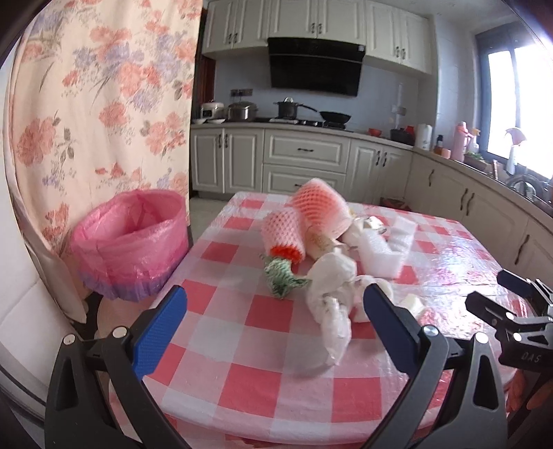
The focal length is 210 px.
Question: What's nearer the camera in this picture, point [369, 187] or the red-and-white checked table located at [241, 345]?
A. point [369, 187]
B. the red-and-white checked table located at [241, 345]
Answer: B.

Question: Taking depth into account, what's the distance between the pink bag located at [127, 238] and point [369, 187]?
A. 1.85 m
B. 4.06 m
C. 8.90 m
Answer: A.

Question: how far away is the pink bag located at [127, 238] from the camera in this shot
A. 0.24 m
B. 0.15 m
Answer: A.

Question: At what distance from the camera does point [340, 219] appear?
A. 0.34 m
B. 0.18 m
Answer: A.

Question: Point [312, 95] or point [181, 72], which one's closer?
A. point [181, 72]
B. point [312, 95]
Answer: A.

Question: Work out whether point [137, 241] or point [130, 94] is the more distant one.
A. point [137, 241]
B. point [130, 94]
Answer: B.

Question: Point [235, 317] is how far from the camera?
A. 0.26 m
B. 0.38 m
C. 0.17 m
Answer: A.

